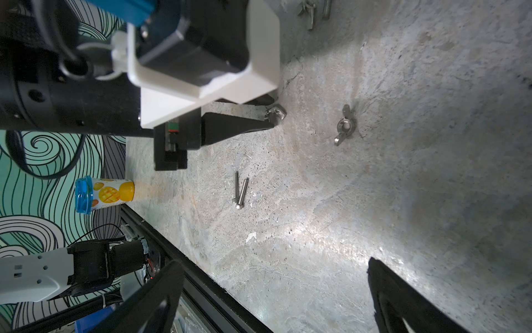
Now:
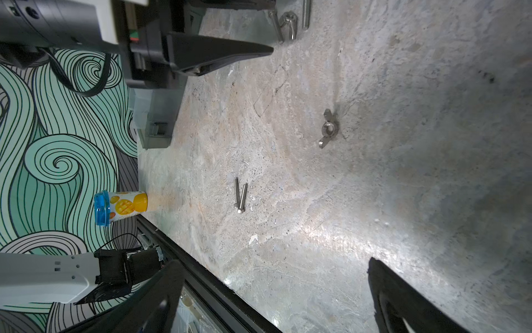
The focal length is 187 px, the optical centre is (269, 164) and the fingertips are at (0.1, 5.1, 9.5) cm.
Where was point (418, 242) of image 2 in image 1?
[436, 250]
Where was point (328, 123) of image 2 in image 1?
[346, 120]
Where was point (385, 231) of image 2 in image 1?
[400, 237]
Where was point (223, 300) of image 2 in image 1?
[213, 299]
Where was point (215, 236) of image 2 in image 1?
[208, 231]
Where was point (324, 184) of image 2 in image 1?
[335, 183]
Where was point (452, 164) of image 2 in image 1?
[480, 171]
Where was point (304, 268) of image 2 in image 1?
[306, 270]
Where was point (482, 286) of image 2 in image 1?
[504, 300]
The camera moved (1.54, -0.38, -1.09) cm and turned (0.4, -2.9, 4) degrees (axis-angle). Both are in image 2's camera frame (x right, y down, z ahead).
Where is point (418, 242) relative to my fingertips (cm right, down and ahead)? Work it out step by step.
Match in image 1: (436, 250)
Lens distortion: small
Without the rotation = (436, 250) rotated by (-0.4, 2.9, -4) degrees = (460, 243)
Shift in x = 460 - 418 = 42 px
Pixels from centre = 460 - 269 = 191 px
Depth = (focal length × move right - pixels from centre × move ahead) / shift = (187 × 1.54 - 191 × (-1.09)) / 42 = (287.98 - (-208.19)) / 42 = 496.17 / 42 = 11.8 cm
Right of the camera ≈ 9.4 cm
Down from the camera ≈ 4.6 cm
From the fingertips = (right, down, depth) - fingertips = (9.4, 4.6, 11.8) - (0.1, 5.1, 9.5) = (9.3, -0.5, 2.3) cm
Is that point where the fingertips would close? no
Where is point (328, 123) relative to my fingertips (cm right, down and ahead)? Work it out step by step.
Match in image 1: (346, 120)
Lens distortion: small
Without the rotation = (346, 120) rotated by (-0.4, 2.9, -4) degrees = (354, 115)
Shift in x = 354 - 328 = 26 px
Pixels from centre = 354 - 269 = 85 px
Depth = (focal length × move right - pixels from centre × move ahead) / shift = (187 × 1.54 - 85 × (-1.09)) / 26 = (287.98 - (-92.65)) / 26 = 380.63 / 26 = 14.6 cm
Right of the camera ≈ 4.6 cm
Down from the camera ≈ -3.0 cm
From the fingertips = (right, down, depth) - fingertips = (4.6, -3.0, 14.6) - (0.1, 5.1, 9.5) = (4.5, -8.1, 5.1) cm
Is that point where the fingertips would close? no
